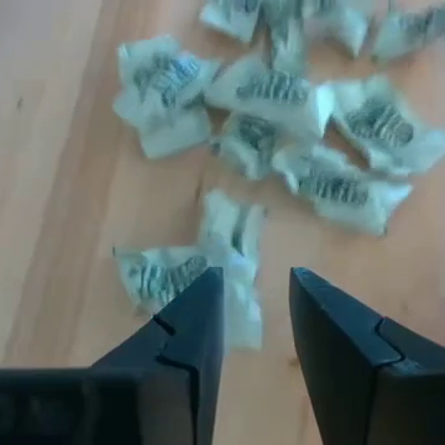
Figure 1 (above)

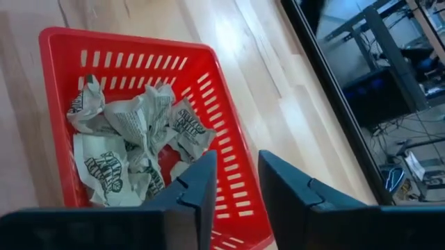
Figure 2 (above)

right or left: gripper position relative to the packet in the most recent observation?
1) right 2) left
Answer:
1)
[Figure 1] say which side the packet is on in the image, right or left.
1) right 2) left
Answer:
1)
